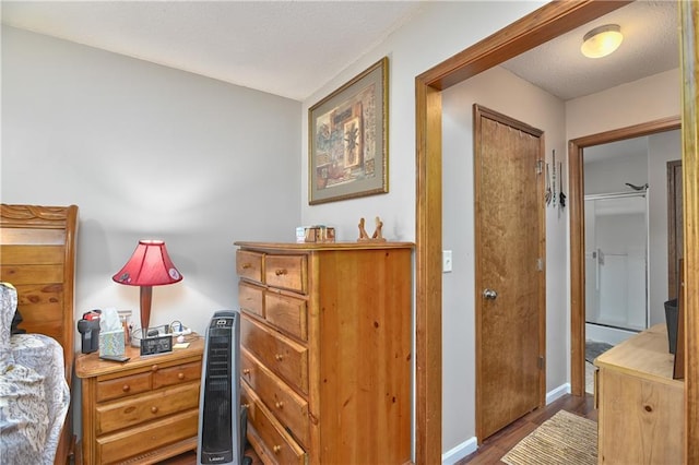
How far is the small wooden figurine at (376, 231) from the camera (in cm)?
174.1
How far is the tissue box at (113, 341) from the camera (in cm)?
177.9
